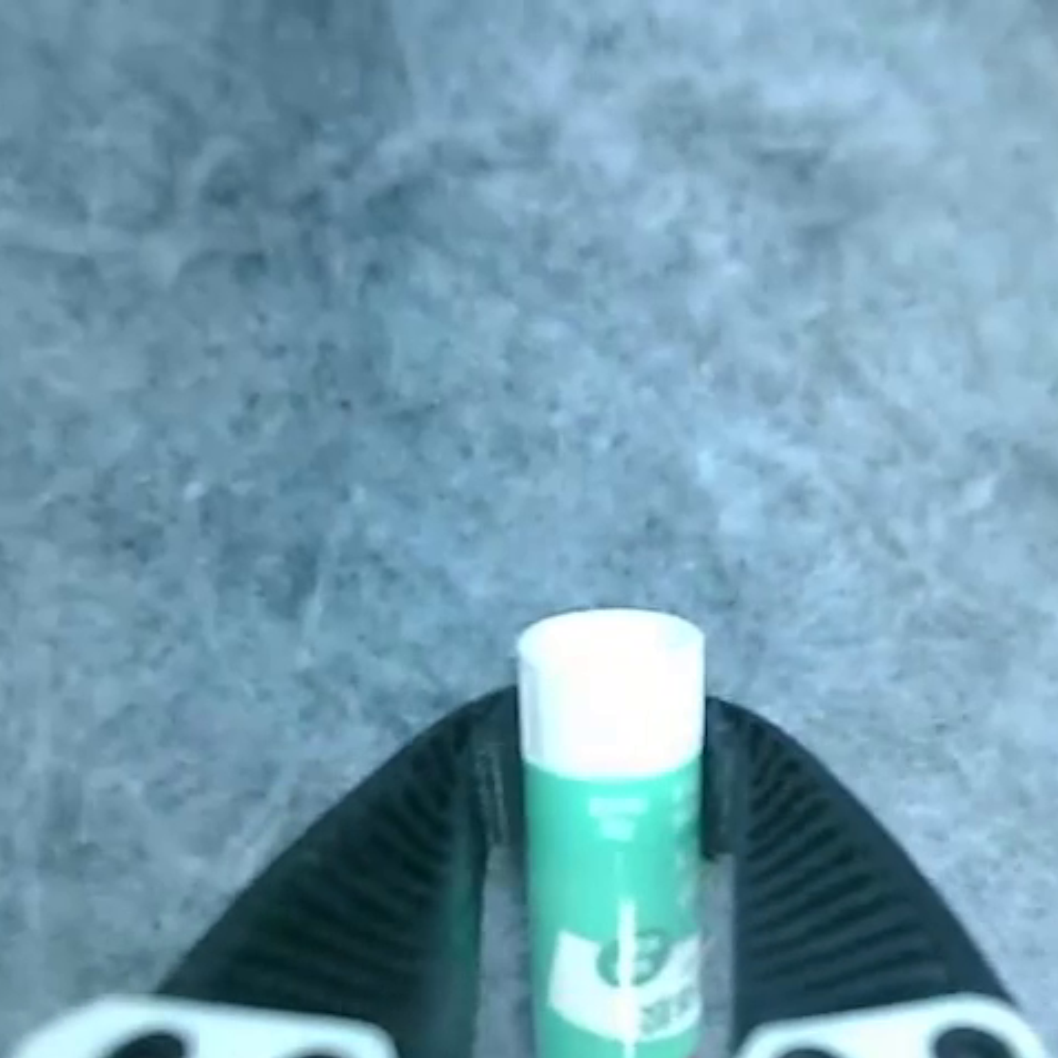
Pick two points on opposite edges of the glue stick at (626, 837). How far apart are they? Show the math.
Actual span ≈ 2.0 cm
Edge pixels: (526, 837), (699, 837)
Span in pixels = 699 - 526 = 173 px
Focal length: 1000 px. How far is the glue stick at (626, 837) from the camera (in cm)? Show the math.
Depth = focal length * actual span / span in pixels = 1000 * 2.0 / 173 = 11.6 cm
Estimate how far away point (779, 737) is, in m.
0.117
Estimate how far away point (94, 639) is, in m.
0.133
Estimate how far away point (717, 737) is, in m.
0.120
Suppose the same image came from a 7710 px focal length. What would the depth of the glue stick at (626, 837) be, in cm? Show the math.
Depth = focal length * actual span / span in pixels = 7710 * 2.0 / 173 = 89.1 cm
